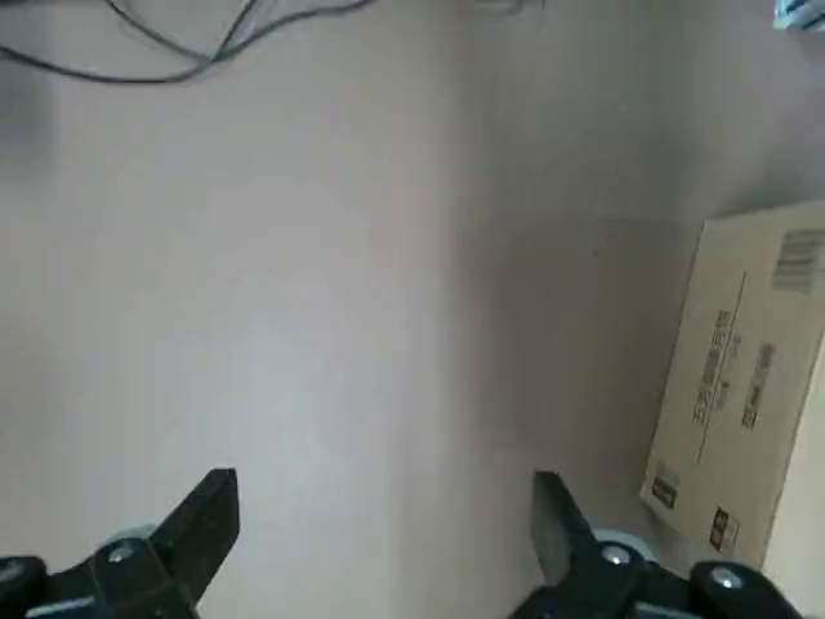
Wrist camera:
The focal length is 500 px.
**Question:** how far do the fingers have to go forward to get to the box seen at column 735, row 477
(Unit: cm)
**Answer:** 28.3 cm

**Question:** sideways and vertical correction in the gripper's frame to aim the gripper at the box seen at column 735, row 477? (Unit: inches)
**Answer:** 11.5 in right / 5.2 in down

